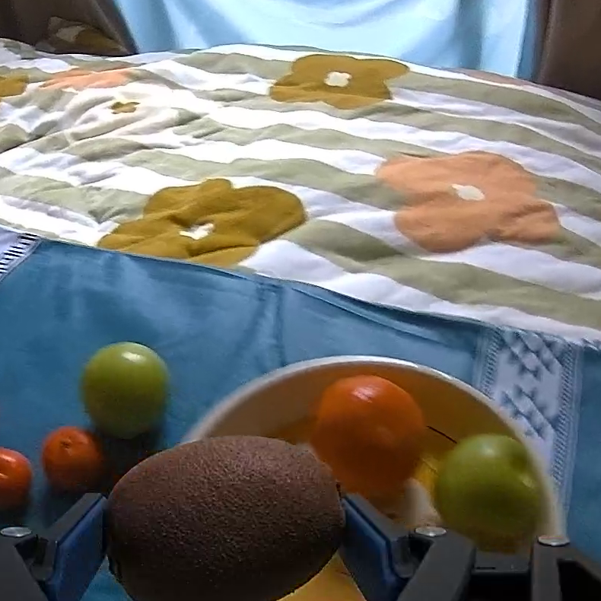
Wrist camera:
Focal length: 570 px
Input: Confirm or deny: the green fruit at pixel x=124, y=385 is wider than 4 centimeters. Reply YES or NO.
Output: YES
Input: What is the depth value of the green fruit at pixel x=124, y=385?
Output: 32.5 centimeters
